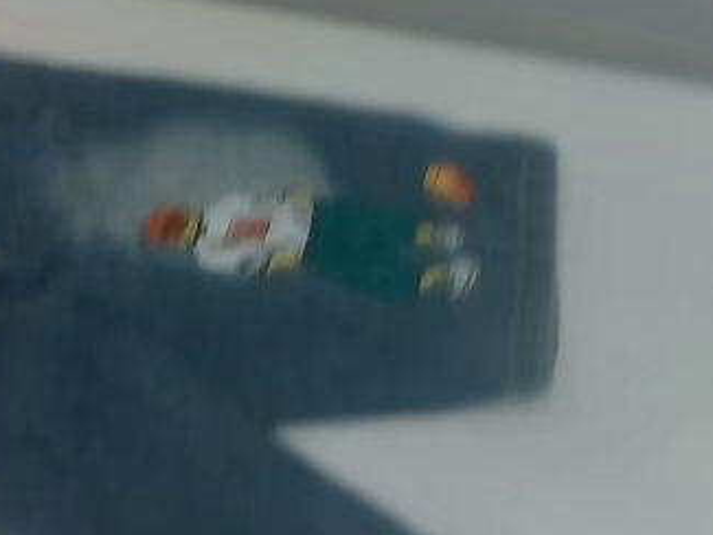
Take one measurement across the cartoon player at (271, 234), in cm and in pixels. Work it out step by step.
Actual size ≈ 16.3 cm
Endpoints: (151, 216), (478, 266)
Size in the image = √((478 - 151)² + (266 - 216)²) = 331 px
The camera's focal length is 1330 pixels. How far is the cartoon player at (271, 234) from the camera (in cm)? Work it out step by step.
Depth = focal length · actual size / size in the image = 1330 · 16.3 / 331 = 65.5 cm
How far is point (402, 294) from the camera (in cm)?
63.1
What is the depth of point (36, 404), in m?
0.57
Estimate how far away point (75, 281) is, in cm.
62.4
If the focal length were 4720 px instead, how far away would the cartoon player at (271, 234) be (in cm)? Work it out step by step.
Depth = focal length · actual size / size in the image = 4720 · 16.3 / 331 = 232.4 cm
